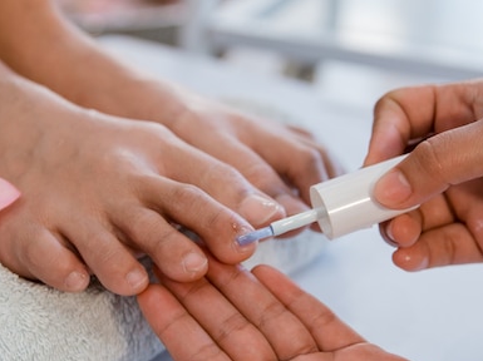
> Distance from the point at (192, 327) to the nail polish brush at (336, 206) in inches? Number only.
2.7
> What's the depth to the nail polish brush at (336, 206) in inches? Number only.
20.1
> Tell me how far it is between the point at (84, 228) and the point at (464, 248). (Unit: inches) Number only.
6.1
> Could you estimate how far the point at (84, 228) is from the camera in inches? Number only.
20.8
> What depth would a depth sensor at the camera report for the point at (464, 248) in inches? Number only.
22.2
